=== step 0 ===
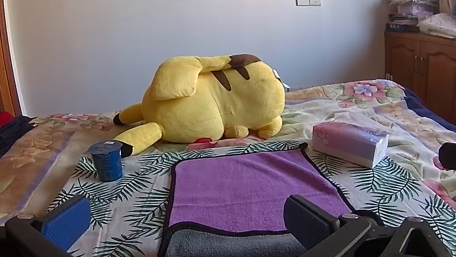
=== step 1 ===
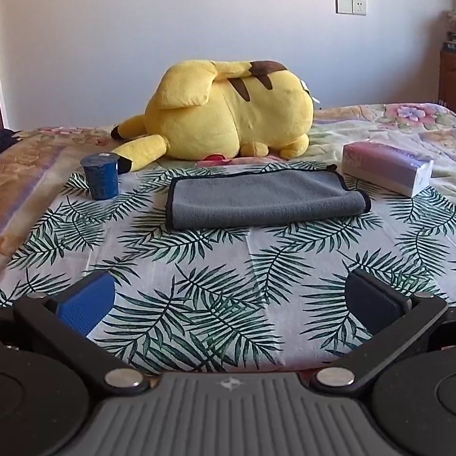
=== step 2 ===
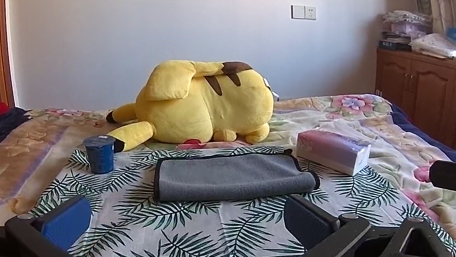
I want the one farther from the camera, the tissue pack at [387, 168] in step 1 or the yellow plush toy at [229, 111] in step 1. The yellow plush toy.
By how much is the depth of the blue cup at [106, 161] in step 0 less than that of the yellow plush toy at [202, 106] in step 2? 23.9 centimetres.
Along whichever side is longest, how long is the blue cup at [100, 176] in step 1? 8.0 centimetres.
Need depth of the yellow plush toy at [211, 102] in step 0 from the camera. 76.7 centimetres.
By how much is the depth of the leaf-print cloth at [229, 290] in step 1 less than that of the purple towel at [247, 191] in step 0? 12.0 centimetres.
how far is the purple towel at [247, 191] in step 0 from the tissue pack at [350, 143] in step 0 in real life 24.2 centimetres.
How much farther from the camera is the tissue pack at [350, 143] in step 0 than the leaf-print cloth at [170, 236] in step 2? 13.2 centimetres.
